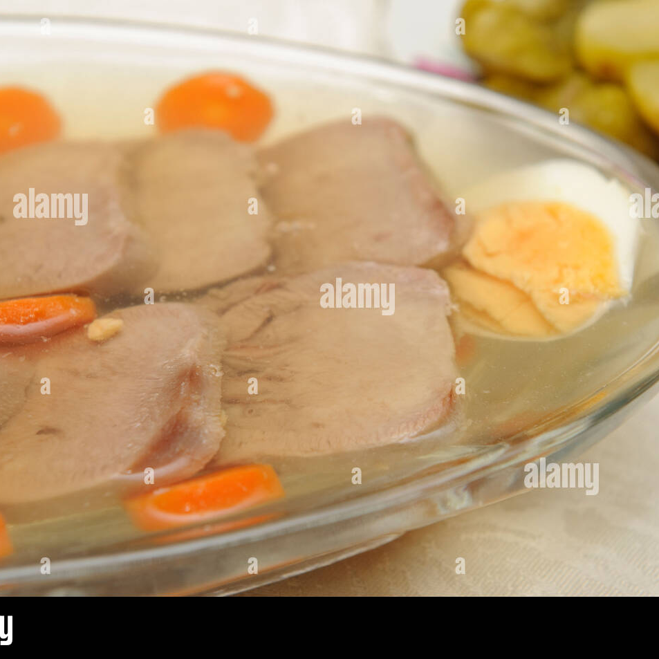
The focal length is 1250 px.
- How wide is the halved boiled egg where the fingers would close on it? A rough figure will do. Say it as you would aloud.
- Four centimetres
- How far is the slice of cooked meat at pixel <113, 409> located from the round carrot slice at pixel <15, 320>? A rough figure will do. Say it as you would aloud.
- Four centimetres
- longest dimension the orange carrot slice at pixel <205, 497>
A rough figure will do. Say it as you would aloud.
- Three centimetres
